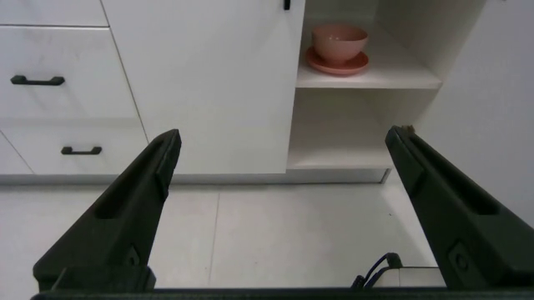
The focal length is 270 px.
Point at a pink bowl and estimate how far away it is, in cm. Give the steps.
Pixel: (330, 45)
Edge pixels: (313, 44), (365, 44)
Size in the image = 365 − 313 = 52 px
Actual size ≈ 13.1 cm
Depth = focal length × actual size / size in the image = 270 × 13.1 / 52 = 68.0 cm
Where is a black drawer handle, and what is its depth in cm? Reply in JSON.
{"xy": [68, 151], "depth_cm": 74.2}
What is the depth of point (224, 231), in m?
0.811
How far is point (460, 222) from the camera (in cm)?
8.2
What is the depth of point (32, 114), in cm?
67.6
